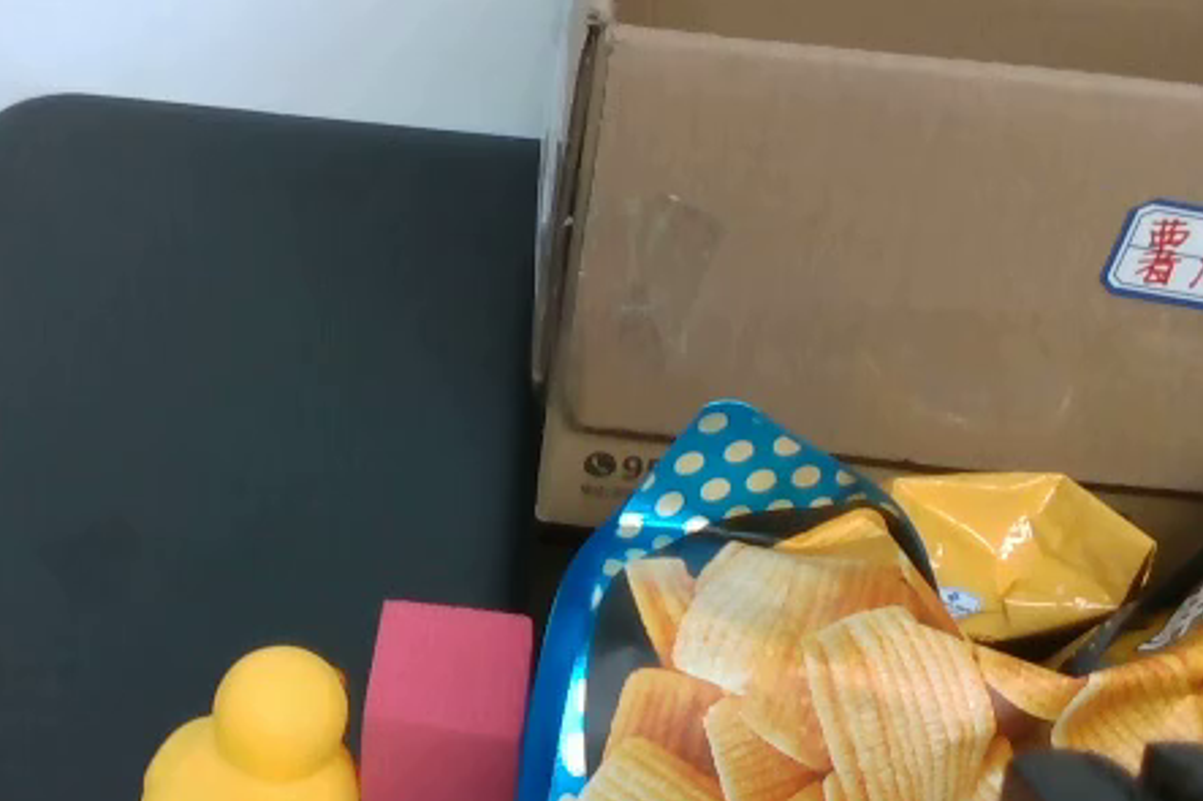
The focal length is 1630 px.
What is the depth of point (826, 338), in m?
0.367
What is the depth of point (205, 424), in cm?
44.9
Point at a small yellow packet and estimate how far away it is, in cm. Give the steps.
Position in the image: (1030, 552)
Endpoints: (1021, 473), (1029, 633)
Apparent size = sqrt((1029 - 1021)^2 + (633 - 473)^2) = 160 px
Real size: about 3.5 cm
Distance from the camera = focal length * real size / apparent size = 1630 * 3.5 / 160 = 35.7 cm
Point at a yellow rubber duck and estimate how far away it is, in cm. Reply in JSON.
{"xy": [253, 783], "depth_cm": 32.4}
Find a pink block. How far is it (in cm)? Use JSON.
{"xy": [446, 701], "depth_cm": 32.7}
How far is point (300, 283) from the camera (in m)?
0.505
